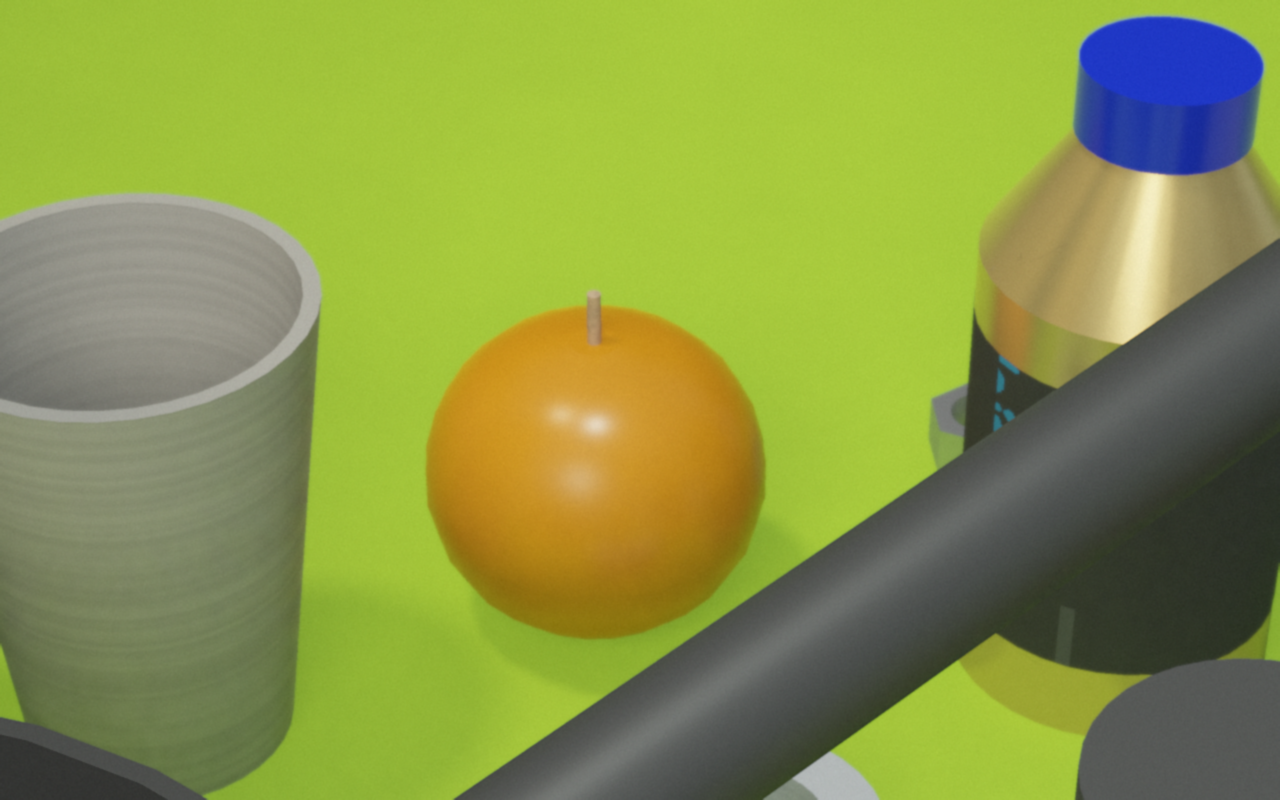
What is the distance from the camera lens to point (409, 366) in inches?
25.71

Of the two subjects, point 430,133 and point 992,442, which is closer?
point 992,442

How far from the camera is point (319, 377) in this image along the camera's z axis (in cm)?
65.0

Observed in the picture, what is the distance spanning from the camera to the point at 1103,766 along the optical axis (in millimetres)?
244

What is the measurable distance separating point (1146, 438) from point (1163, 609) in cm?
14.2

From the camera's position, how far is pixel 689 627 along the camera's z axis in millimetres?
584

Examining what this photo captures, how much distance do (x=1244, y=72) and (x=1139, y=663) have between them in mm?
107

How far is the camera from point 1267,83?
2.461ft

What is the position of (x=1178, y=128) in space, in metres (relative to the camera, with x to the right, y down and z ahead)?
(0.086, -0.043, 0.501)

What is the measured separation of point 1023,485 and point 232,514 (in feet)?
0.521

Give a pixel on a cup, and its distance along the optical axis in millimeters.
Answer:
[161,495], 497 millimeters

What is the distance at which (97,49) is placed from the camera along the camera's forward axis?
2.505ft

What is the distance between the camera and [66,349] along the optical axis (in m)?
0.546

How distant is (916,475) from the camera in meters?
0.622

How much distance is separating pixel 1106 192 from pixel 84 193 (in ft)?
0.928

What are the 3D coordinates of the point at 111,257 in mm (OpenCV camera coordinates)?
(-91, -25, 542)

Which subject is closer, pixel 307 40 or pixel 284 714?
pixel 284 714

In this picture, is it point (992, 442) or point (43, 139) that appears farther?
point (43, 139)
